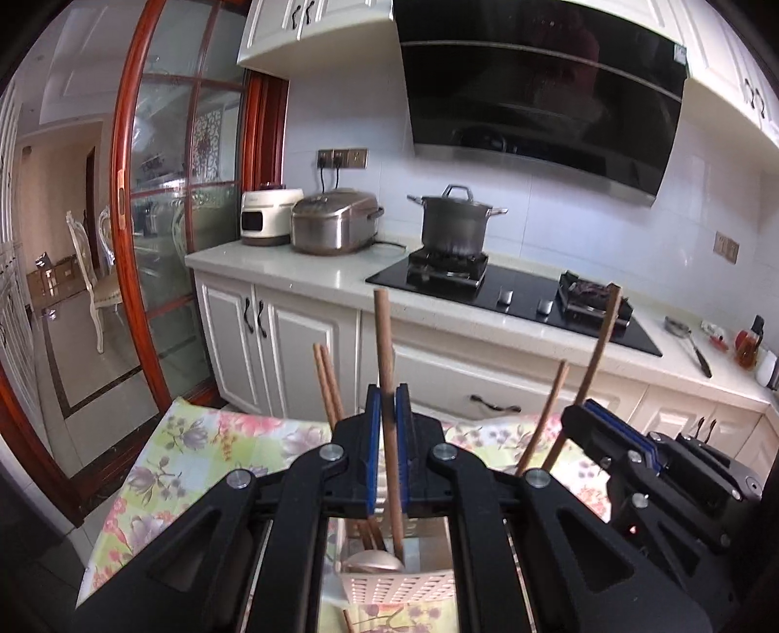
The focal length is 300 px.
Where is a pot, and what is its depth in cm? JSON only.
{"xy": [455, 223], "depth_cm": 77.2}
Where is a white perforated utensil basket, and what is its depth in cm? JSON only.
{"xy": [428, 576], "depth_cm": 13.8}
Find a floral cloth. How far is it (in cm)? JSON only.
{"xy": [195, 445], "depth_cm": 35.2}
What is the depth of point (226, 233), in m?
1.32
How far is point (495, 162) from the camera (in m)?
0.96
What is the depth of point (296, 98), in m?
1.14
